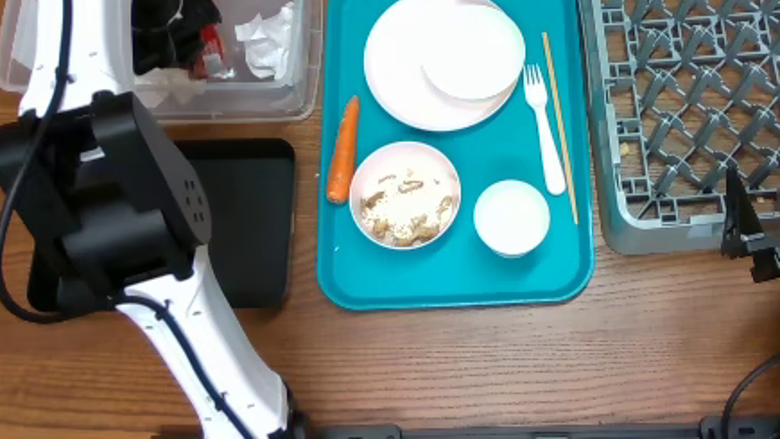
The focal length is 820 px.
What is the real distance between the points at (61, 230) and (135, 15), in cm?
26.8
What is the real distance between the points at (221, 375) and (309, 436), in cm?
12.7
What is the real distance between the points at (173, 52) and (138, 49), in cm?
3.0
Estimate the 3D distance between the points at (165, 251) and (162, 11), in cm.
28.0
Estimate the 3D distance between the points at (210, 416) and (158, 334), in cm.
9.7
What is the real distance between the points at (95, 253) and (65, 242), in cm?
1.9
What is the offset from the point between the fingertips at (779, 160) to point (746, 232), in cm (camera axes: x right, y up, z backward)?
-4.6, -5.7, 5.8
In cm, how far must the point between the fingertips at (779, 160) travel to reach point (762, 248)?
9.4
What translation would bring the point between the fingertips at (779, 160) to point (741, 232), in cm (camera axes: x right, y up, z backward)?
-5.0, -5.7, 5.7
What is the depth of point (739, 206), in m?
0.71
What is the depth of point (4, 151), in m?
0.48
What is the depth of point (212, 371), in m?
0.61
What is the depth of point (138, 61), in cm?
76.1
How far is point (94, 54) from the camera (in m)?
0.53
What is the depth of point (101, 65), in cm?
52.1
